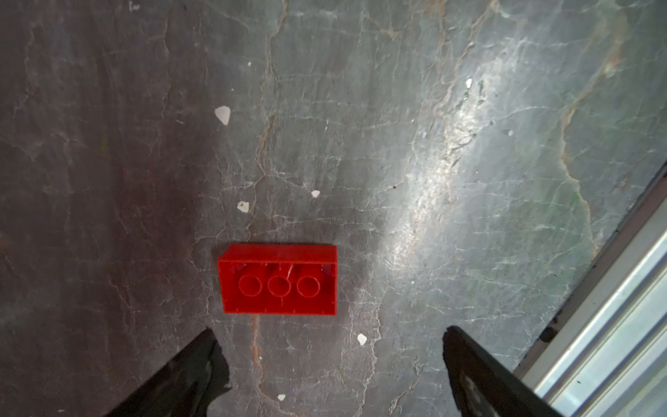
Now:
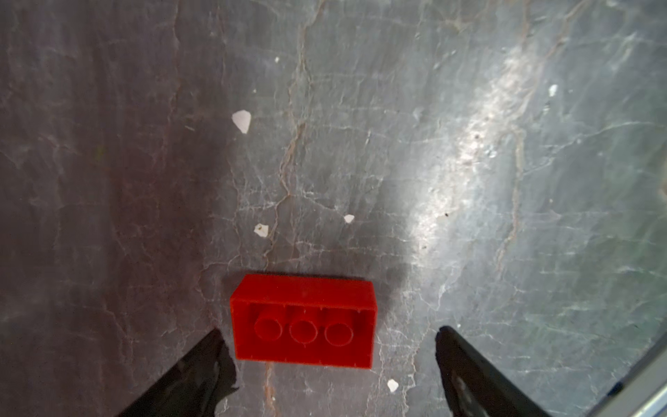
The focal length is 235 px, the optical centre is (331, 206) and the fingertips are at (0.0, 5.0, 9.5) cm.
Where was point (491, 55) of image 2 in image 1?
[418, 57]
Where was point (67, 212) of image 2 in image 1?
[76, 198]
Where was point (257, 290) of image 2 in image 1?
[239, 254]
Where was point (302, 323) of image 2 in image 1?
[278, 279]
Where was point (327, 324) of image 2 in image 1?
[298, 279]
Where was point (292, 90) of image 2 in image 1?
[263, 88]
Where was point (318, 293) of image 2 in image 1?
[291, 253]
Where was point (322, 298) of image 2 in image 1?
[294, 257]
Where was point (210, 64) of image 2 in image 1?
[195, 69]
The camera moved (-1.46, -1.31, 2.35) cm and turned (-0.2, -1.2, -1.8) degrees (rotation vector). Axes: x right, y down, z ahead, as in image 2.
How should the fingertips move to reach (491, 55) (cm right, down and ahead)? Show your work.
Match in image 1: (418, 57)
Lens distortion: small
Without the rotation = (418, 57) rotated by (0.2, 1.2, 1.8) degrees = (429, 58)
Parallax in x = 429 - 491 = -62 px
Pixels from centre = 429 - 331 = 98 px
Depth = (focal length * move right - pixels from centre * move ahead) / parallax = (235 * (-1.46) - 98 * 2.35) / (-62) = (-343.1 - 230.3) / (-62) = -573.4 / (-62) = 9.2 cm
Right of the camera ~ 6.3 cm
Down from the camera ~ -5.6 cm
Offset = (right, down, depth) - fingertips = (6.3, -5.6, 9.2) - (0.0, 5.0, 9.5) = (6.3, -10.6, -0.3) cm
Between the fingers? no
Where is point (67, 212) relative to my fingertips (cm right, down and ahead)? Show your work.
Match in image 1: (76, 198)
Lens distortion: small
Without the rotation = (76, 198) rotated by (0.2, 1.2, 1.8) degrees = (87, 190)
Parallax in y = 190 - 212 = -22 px
Pixels from centre = 190 - 206 = -16 px
Depth = (focal length * move down - pixels from centre * move ahead) / parallax = (235 * (-1.31) - (-16) * 2.35) / (-22) = (-307.85 - (-37.6)) / (-22) = -270.25 / (-22) = 12.3 cm
Right of the camera = (x - centre x) * depth / focal length = (67 - 331) * 12.3 / 235 = -13.8 cm
Down from the camera = (y - centre y) * depth / focal length = (212 - 206) * 12.3 / 235 = 0.3 cm
Offset = (right, down, depth) - fingertips = (-13.8, 0.3, 12.3) - (0.0, 5.0, 9.5) = (-13.8, -4.7, 2.8) cm
Between the fingers? no
